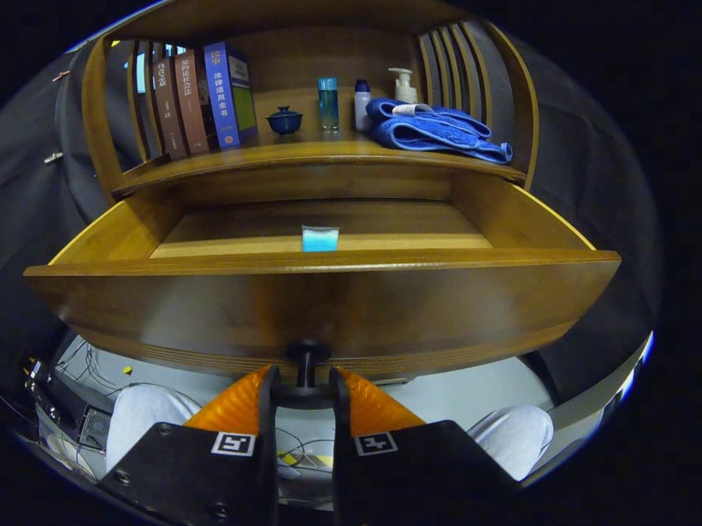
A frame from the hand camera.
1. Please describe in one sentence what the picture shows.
A gripper with orange fingers is positioned at the front of a piece of wooden furniture, with books, bottles, a lidded cup and a blue cloth standing on the shelf above.
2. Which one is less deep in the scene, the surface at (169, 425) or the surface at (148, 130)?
The surface at (169, 425)
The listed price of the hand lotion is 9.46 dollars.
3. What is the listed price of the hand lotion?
9.46 dollars
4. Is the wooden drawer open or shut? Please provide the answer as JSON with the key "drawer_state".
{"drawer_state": "open"}
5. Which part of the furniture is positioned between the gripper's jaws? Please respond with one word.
Knob
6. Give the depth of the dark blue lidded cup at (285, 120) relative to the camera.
405 millimeters
